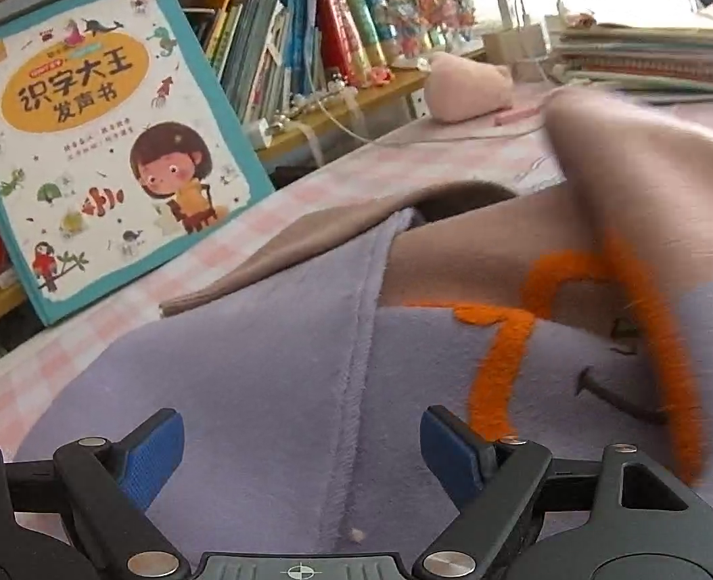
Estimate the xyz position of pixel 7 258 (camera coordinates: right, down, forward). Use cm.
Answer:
(-33.4, -3.1, 40.2)

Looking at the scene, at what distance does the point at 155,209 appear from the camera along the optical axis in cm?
41.8

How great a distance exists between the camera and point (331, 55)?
0.62 metres

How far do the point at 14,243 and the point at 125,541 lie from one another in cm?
40.4

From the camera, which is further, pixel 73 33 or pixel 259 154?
pixel 259 154

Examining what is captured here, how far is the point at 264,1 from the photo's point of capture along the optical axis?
54.3cm

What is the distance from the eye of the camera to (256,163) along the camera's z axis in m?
0.46

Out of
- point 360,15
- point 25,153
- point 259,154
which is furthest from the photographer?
point 360,15

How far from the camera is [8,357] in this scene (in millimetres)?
355

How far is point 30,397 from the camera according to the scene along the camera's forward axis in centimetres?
29.4

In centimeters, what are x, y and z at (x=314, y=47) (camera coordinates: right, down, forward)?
(-4.9, -31.4, 60.1)

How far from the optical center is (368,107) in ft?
1.90

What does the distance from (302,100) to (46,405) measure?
459 millimetres

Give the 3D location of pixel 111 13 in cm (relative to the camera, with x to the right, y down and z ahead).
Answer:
(-23.1, -27.3, 39.6)

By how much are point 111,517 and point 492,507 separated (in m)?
0.06

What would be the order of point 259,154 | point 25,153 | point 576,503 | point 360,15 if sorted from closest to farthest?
point 576,503 → point 25,153 → point 259,154 → point 360,15

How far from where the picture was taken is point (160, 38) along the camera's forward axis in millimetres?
420

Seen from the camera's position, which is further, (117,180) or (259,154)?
(259,154)

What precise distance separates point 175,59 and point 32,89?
5.58 inches

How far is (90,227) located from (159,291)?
9.4 centimetres

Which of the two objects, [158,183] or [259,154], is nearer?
[158,183]

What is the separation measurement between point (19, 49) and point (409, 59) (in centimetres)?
52.1

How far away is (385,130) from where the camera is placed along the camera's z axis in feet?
1.97
